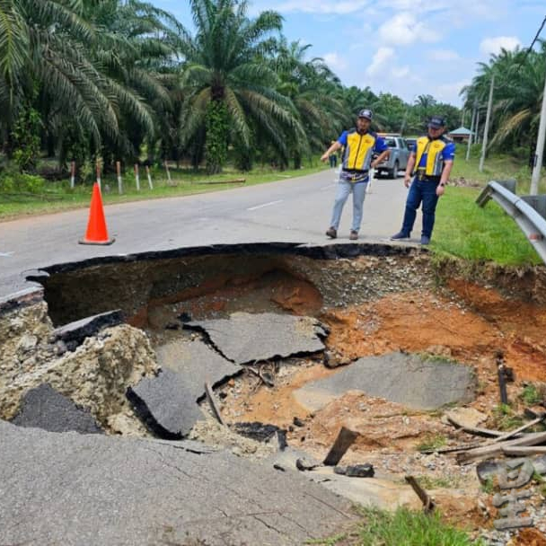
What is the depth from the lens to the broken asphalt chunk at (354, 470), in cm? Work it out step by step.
Opposite edges: (333, 470), (375, 470)
Physical size across the line of sight: about 25.8 cm
Size in the image = 375 - 333 = 42 px
Focal length: about 590 px
Distance from the camera = focal length * physical size / size in the image = 590 * 25.8 / 42 = 362.4 cm
